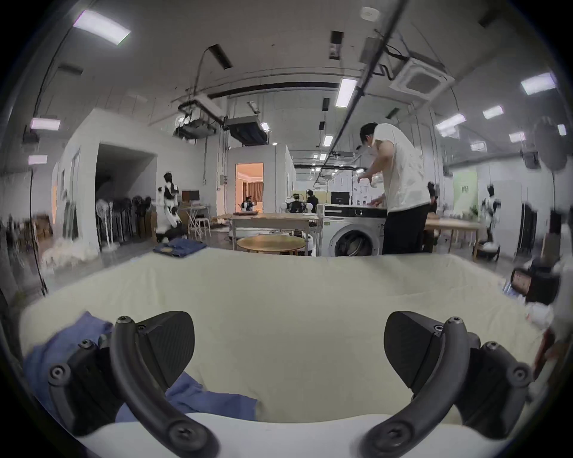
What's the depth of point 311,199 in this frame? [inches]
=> 233.5
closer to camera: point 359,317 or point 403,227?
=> point 359,317
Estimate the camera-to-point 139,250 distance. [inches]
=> 96.3
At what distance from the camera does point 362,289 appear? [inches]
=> 20.7
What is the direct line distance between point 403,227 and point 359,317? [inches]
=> 33.6
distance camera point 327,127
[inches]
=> 312.5
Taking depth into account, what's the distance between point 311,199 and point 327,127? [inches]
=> 198.6
